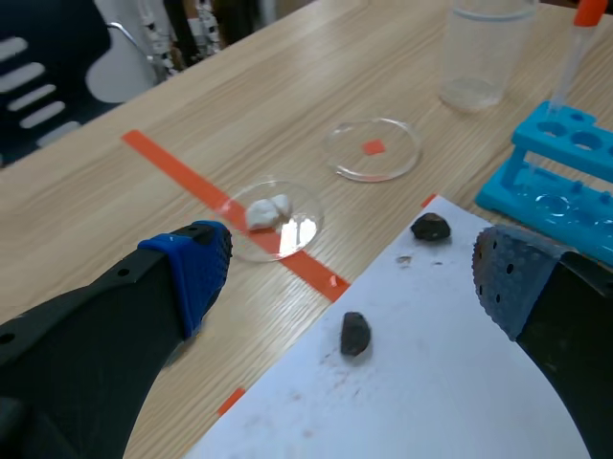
In this image, which is closer: pixel x=204, y=68 or pixel x=230, y=393?

Pixel x=230, y=393.

Is the separation between pixel x=322, y=268 and the camera under 5 inches? (Y/N)

N.

If I'm looking through this camera, how far away is pixel x=77, y=207, in inches?

14.1 inches.

How much distance separates the camera from pixel x=490, y=117, in inches?

15.1 inches.

Find the distance between pixel x=120, y=188 and the camera. In inches, please.

14.5 inches.

i need the depth for pixel x=281, y=224
In inches, please.

12.6 inches.

how far pixel x=77, y=207 from pixel x=281, y=224
In inches, please.

8.0 inches.

